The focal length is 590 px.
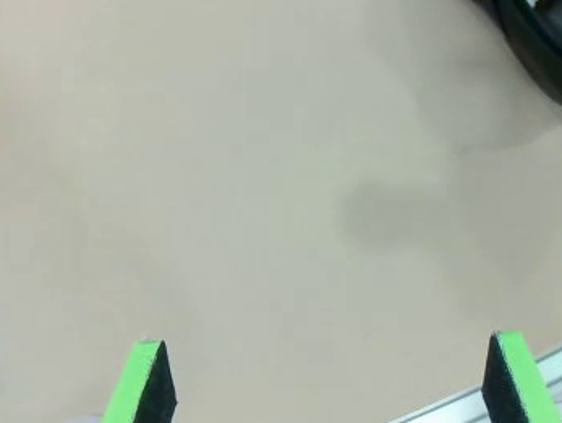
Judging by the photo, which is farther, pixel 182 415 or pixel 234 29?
pixel 182 415

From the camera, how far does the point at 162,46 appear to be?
42.2 cm

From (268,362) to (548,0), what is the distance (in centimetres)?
31.8

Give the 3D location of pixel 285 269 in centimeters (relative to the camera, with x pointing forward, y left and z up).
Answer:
(42.2, -0.3, -4.2)

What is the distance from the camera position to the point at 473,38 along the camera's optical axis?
0.38 metres

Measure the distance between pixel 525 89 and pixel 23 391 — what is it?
1.579 feet

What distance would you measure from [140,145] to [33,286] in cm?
15.5

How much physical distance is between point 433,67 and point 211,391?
0.962 ft

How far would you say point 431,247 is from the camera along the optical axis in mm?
402

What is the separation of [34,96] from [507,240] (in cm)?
38.1

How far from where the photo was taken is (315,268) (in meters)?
0.42

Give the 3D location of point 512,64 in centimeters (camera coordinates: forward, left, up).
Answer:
(37.8, -16.0, 10.2)

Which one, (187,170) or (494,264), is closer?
(494,264)

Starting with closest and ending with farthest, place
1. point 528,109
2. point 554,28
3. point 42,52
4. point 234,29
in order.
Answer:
point 554,28 → point 528,109 → point 234,29 → point 42,52

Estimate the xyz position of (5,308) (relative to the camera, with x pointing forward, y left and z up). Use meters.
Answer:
(0.472, 0.241, -0.086)

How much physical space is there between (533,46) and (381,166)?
0.13 metres

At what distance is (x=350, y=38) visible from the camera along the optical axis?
396mm

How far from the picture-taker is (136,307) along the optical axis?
1.467 ft

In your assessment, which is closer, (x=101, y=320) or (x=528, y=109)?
(x=528, y=109)

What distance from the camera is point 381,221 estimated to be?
40.6 centimetres

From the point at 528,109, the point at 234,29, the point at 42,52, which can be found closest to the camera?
the point at 528,109

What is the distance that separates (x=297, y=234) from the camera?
0.42 meters

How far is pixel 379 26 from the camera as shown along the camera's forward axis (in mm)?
392
